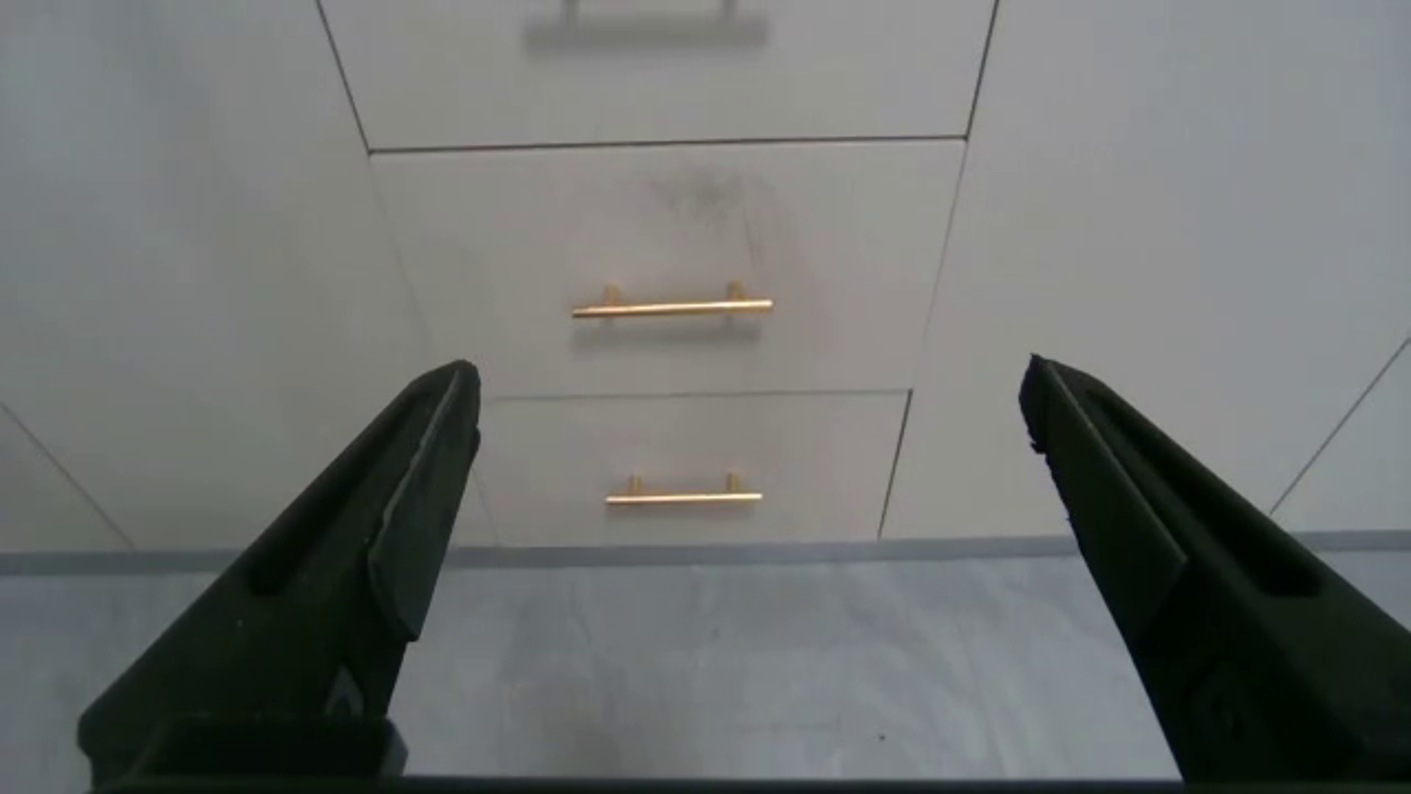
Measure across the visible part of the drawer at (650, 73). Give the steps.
Real size: about 39.8 cm
Edge pixels: (347, 73), (977, 73)
Size in pixels = 977 - 347 = 630 px
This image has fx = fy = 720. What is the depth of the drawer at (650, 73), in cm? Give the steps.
Distance = focal length * real size / size in pixels = 720 * 39.8 / 630 = 45.5 cm
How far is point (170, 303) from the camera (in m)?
0.56
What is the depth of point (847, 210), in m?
0.52
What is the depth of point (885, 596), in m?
0.82
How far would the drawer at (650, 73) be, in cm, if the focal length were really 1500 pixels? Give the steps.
Distance = focal length * real size / size in pixels = 1500 * 39.8 / 630 = 94.8 cm
